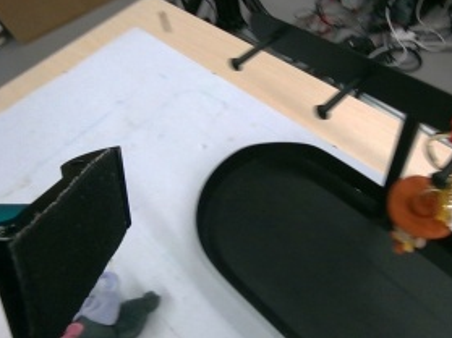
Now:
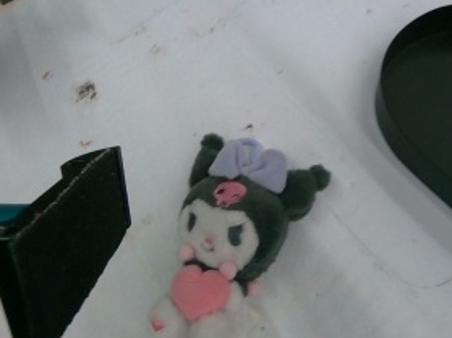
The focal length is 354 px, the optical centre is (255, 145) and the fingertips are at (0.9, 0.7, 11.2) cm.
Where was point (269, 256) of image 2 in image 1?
out of view
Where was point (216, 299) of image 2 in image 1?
out of view
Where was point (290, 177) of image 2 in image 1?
[124, 309]
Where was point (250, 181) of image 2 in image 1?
[87, 321]
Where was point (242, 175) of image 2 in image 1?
[82, 316]
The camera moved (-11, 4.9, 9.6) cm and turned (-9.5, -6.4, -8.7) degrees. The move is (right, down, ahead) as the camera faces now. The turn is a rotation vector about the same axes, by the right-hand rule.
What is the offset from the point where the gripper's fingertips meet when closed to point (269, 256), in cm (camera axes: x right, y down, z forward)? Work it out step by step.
Same point in image 1: out of view, so can't triangulate
Depth by eye ≈ 19.5 cm
Right of the camera = (x - centre x) * depth / focal length = (269 - 255) * 19.5 / 354 = 0.8 cm
Down from the camera = (y - centre y) * depth / focal length = (256 - 145) * 19.5 / 354 = 6.1 cm
From the fingertips = (right, down, depth) - fingertips = (0.8, 6.1, 19.5) - (0.9, 0.7, 11.2) = (-0.1, 5.4, 8.3) cm
Is that point where the fingertips would close? no
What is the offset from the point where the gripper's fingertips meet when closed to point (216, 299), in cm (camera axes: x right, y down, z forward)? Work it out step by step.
Same point in image 1: out of view, so can't triangulate
Depth by eye ≈ 17.5 cm
Right of the camera = (x - centre x) * depth / focal length = (216 - 255) * 17.5 / 354 = -1.9 cm
Down from the camera = (y - centre y) * depth / focal length = (299 - 145) * 17.5 / 354 = 7.6 cm
From the fingertips = (right, down, depth) - fingertips = (-1.9, 7.6, 17.5) - (0.9, 0.7, 11.2) = (-2.8, 6.9, 6.3) cm
Is that point where the fingertips would close? no
